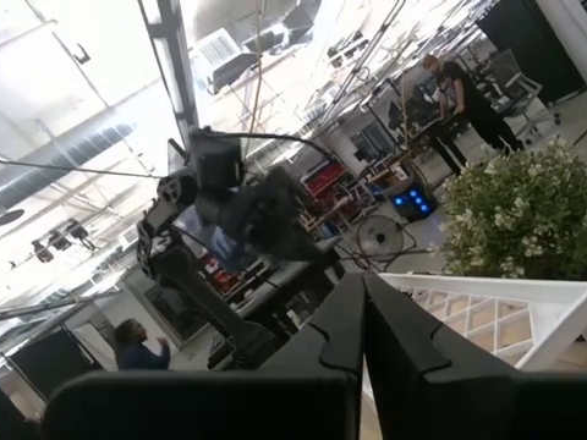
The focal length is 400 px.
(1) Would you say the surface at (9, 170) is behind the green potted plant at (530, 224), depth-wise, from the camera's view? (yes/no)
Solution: Yes
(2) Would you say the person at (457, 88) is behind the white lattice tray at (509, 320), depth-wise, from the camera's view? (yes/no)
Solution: Yes
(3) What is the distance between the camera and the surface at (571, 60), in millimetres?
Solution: It's roughly 3603 mm from the lens.
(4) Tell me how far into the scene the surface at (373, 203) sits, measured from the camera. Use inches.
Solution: Looks like 150.0 in.
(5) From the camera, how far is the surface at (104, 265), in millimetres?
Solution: About 3952 mm from the camera.
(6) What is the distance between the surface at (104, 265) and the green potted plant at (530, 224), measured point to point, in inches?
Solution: About 163.8 in apart.
